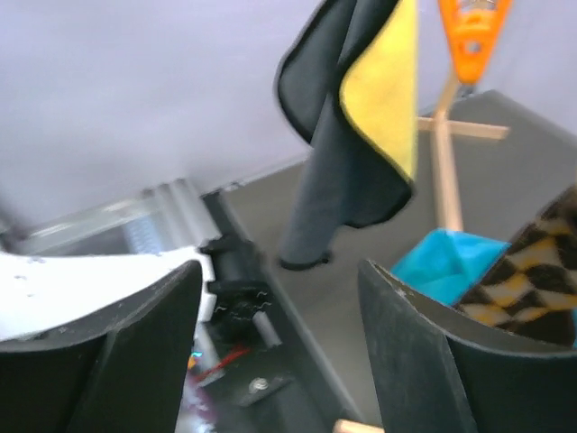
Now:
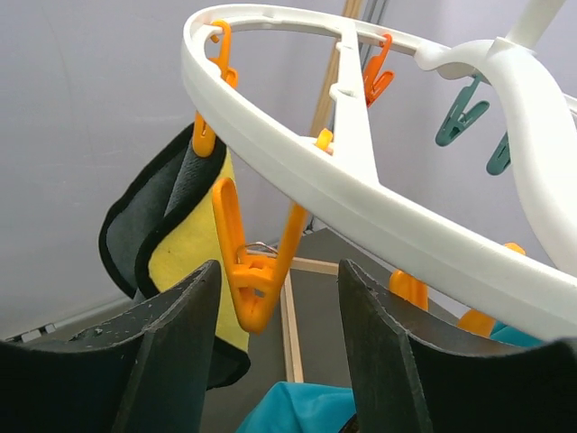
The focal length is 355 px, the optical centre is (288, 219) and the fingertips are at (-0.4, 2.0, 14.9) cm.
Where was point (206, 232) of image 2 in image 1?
[390, 54]
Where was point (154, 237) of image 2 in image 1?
[340, 67]
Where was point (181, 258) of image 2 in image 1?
[368, 83]
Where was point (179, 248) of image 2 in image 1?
[366, 73]
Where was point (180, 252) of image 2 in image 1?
[367, 77]
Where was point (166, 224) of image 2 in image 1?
[353, 51]
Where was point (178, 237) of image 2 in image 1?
[364, 63]
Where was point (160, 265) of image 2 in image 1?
[349, 91]
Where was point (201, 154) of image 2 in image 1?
out of view
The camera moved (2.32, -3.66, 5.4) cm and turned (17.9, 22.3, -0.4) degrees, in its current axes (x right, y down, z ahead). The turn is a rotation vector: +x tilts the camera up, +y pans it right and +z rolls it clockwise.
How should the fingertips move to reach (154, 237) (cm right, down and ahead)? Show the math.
Same point in image 1: (340, 67)
Lens distortion: small
Without the rotation = (340, 67) rotated by (-17.9, -22.3, 0.4) degrees = (201, 186)
Shift in y = 186 − 237 = -51 px
Pixels from centre = 186 − 219 = -33 px
Depth = (focal length × move down − pixels from centre × move ahead) / shift = (355 × (-3.66) − (-33) × 5.4) / (-51) = (-1299.3 − (-178.2)) / (-51) = -1121.1 / (-51) = 22.0 cm
Right of the camera = (x − centre x) × depth / focal length = (154 − 288) × 22.0 / 355 = -8.3 cm
Down from the camera = (y − centre y) × depth / focal length = (237 − 219) × 22.0 / 355 = 1.1 cm
From the fingertips = (right, down, depth) − fingertips = (-8.3, 1.1, 22.0) − (-0.4, 2.0, 14.9) = (-7.9, -0.9, 7.1) cm
Between the fingers? no
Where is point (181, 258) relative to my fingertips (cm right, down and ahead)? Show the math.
Same point in image 1: (368, 83)
Lens distortion: small
Without the rotation = (368, 83) rotated by (-17.9, -22.3, 0.4) degrees = (227, 202)
Shift in y = 202 − 258 = -56 px
Pixels from centre = 202 − 219 = -17 px
Depth = (focal length × move down − pixels from centre × move ahead) / shift = (355 × (-3.66) − (-17) × 5.4) / (-56) = (-1299.3 − (-91.8)) / (-56) = -1207.5 / (-56) = 21.6 cm
Right of the camera = (x − centre x) × depth / focal length = (181 − 288) × 21.6 / 355 = -6.5 cm
Down from the camera = (y − centre y) × depth / focal length = (258 − 219) × 21.6 / 355 = 2.4 cm
From the fingertips = (right, down, depth) − fingertips = (-6.5, 2.4, 21.6) − (-0.4, 2.0, 14.9) = (-6.1, 0.4, 6.7) cm
Between the fingers? no
